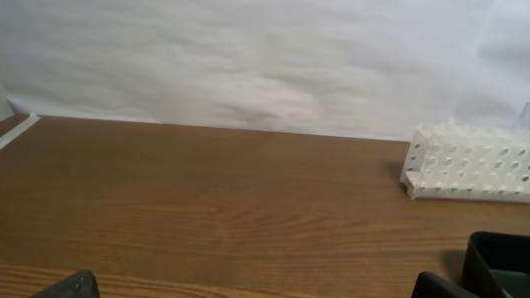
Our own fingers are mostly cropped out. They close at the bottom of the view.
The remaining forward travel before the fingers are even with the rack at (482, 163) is 33.0 centimeters.
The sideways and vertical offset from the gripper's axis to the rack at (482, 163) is 28.2 centimeters to the right and 10.3 centimeters down.
